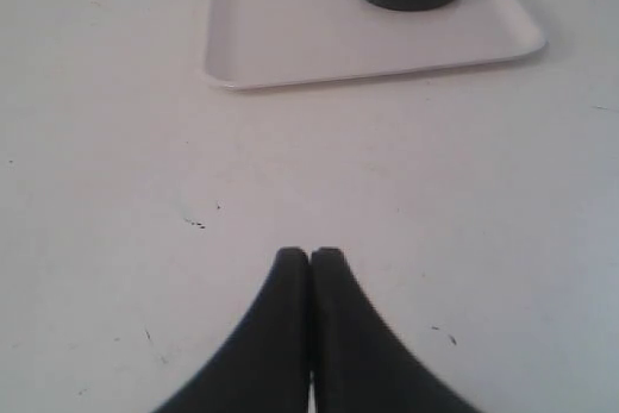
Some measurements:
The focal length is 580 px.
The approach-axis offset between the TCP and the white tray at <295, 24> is 39.2 cm.
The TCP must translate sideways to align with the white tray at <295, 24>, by 0.6 cm left.
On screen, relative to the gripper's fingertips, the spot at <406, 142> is higher.
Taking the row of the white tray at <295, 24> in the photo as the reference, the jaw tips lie below it.
